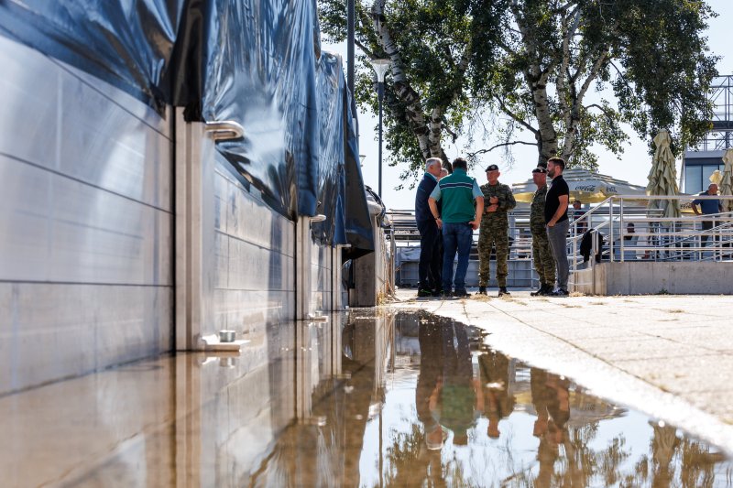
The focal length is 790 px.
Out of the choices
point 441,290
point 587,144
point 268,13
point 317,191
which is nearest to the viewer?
point 268,13

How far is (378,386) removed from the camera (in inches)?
81.7

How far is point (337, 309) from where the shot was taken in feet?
25.2

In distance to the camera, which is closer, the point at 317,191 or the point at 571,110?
the point at 317,191

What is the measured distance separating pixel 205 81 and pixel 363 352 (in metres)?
1.18

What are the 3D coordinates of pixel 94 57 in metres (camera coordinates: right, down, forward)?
(-0.74, -0.51, 2.15)

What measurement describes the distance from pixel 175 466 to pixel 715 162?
1631 inches

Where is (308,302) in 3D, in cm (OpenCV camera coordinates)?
(-42, 42, 573)

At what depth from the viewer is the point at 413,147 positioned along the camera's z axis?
20781mm

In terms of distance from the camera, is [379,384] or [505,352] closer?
[379,384]

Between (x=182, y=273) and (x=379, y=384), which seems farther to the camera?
(x=182, y=273)

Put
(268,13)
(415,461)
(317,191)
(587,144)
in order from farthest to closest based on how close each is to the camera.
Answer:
1. (587,144)
2. (317,191)
3. (268,13)
4. (415,461)

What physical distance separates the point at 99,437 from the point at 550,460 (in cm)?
74

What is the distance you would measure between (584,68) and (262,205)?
55.0 ft

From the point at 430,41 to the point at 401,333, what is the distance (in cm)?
1581

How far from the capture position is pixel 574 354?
8.97 feet

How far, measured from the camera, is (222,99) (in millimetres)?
3154

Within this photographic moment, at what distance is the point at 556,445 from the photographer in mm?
1312

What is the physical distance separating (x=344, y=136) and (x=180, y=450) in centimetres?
673

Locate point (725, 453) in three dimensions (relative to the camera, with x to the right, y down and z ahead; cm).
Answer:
(55, 32, 122)

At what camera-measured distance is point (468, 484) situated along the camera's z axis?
1075 millimetres

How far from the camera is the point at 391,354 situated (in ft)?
9.76

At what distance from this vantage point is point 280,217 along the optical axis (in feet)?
17.1
